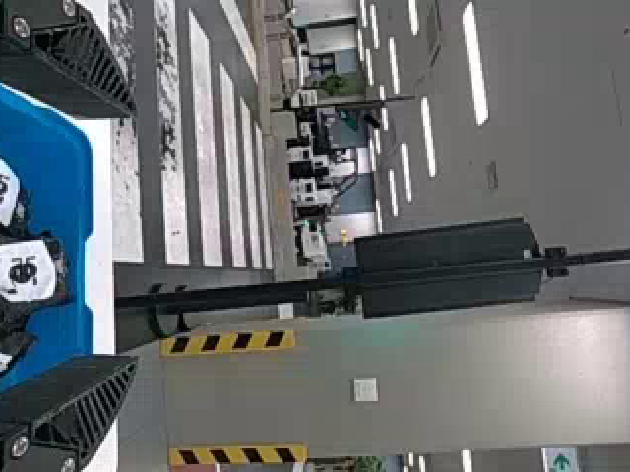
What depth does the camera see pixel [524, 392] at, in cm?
232.5
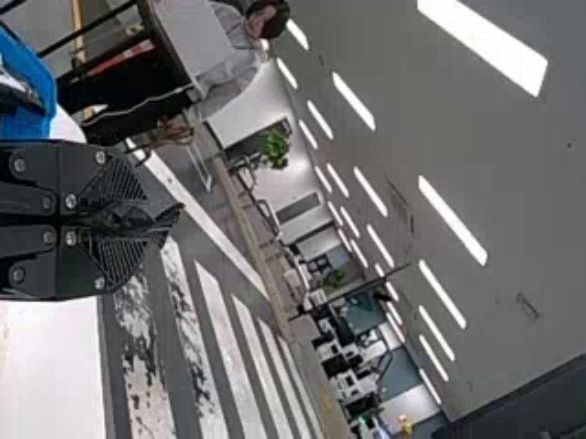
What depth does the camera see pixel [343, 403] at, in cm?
891.4
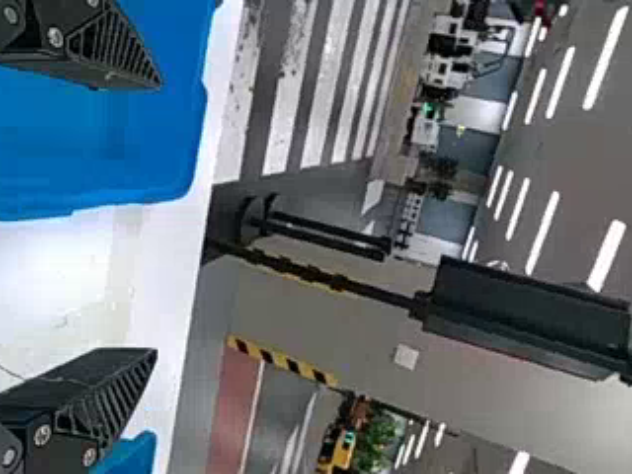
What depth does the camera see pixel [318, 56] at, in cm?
314.5
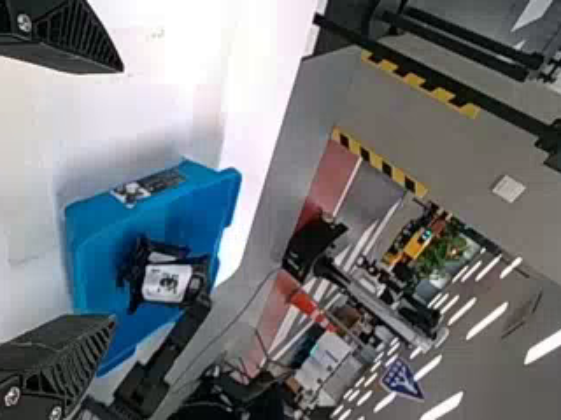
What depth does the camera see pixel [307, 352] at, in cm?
836.1
